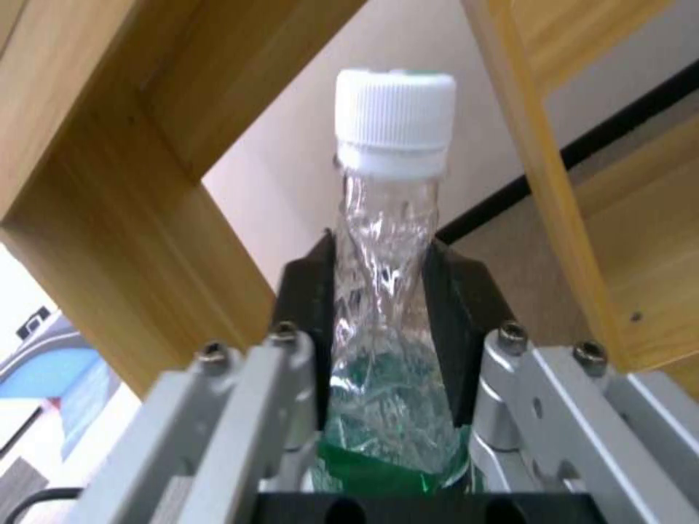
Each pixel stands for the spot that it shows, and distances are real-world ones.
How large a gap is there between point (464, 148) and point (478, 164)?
5.7 centimetres

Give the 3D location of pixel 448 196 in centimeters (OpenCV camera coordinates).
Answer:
(28.6, -14.3, 103.6)

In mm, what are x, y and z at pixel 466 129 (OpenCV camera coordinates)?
(311, -268, 949)

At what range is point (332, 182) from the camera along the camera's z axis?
3.489ft

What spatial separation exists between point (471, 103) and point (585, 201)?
1.123ft

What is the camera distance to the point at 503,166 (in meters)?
0.975

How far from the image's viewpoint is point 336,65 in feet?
3.014

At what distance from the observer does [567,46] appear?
325mm

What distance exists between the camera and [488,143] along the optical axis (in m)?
0.956

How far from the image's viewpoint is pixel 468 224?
1060 mm

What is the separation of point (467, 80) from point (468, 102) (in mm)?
44

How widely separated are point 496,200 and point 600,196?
330 millimetres

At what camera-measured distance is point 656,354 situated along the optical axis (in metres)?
0.446

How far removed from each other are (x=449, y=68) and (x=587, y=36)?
0.604 m

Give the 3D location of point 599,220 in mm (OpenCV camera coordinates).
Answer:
(471, -58, 662)

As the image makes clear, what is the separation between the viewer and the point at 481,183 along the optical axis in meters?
1.007

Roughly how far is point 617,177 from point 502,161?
0.307 metres

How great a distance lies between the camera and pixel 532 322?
2.278ft
